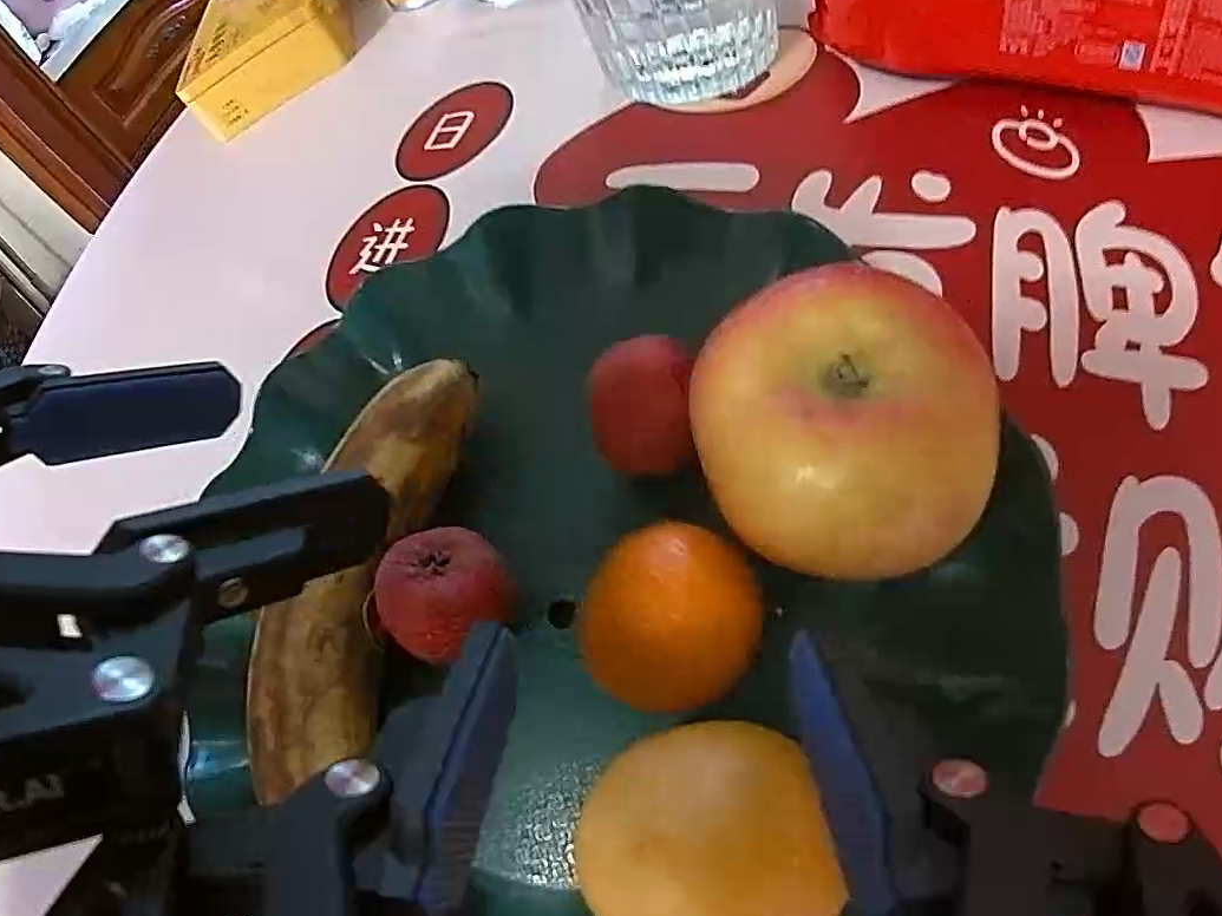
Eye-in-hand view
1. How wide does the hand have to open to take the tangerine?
roughly 1.4 in
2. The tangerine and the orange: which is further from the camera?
the tangerine
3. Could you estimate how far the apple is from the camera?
roughly 4.9 in
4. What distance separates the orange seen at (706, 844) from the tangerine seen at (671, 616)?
roughly 1.8 in
